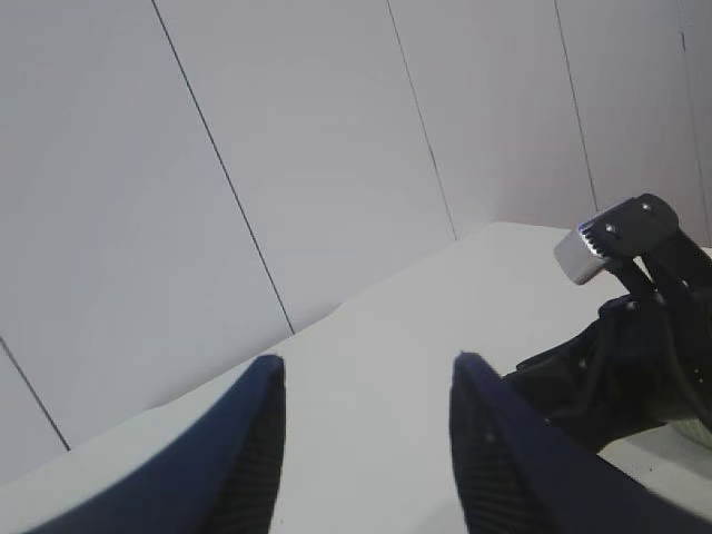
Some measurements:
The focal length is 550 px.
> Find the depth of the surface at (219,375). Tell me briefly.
Estimated at 98.5 cm.
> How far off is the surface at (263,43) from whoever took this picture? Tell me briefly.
Estimated at 91.3 cm.
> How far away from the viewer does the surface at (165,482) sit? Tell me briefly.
7.2 cm or so.
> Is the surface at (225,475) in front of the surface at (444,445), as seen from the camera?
Yes
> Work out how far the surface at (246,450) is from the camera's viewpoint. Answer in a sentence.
It's 8.6 cm away.
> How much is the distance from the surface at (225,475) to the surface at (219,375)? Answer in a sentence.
That's roughly 96.0 cm.
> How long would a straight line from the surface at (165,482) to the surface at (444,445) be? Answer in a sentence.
That's roughly 57.7 cm.
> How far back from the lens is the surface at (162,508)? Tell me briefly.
6.5 cm, roughly.
